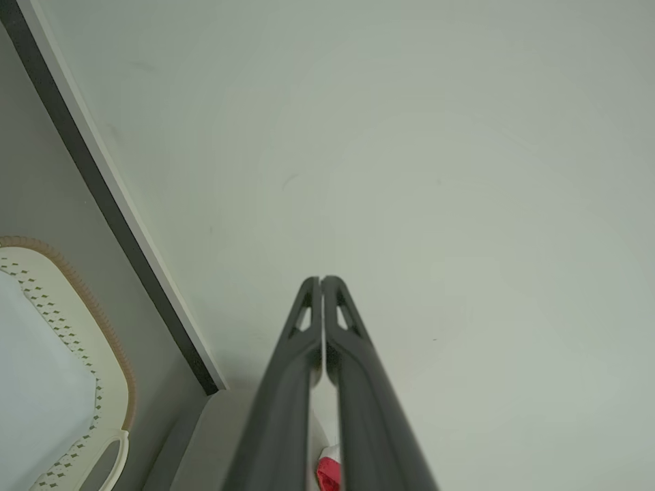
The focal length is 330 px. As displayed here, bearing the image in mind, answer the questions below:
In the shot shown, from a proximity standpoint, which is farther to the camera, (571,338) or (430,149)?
(571,338)

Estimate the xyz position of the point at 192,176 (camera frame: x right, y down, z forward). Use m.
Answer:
(-0.237, -0.121, 0.580)

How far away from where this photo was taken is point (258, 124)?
1.746ft

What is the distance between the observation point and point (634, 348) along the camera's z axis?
2.280 feet

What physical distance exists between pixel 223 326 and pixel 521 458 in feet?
3.015

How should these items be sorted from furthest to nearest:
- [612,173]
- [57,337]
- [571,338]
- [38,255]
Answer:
1. [571,338]
2. [612,173]
3. [57,337]
4. [38,255]

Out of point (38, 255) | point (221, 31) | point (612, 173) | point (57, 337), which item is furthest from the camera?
point (612, 173)

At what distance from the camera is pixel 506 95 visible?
0.494 metres

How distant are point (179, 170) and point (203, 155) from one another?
0.055 meters

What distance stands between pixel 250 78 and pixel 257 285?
0.384 metres

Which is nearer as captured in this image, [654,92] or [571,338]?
[654,92]

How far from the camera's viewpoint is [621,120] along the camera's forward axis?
0.495 m

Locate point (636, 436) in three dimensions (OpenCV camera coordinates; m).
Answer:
(0.806, 0.497, 0.828)

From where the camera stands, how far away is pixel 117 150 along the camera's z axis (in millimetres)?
563

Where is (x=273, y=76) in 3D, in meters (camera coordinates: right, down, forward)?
(-0.080, -0.250, 0.497)

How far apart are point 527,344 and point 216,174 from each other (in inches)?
28.54

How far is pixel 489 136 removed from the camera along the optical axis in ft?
1.713

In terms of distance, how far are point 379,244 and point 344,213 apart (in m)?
0.091

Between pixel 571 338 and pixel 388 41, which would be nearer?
pixel 388 41

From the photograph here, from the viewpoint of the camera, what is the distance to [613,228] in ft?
1.891

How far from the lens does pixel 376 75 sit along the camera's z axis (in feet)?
1.609

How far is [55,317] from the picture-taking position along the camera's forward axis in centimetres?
40.7

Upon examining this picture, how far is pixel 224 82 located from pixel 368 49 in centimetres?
21.8
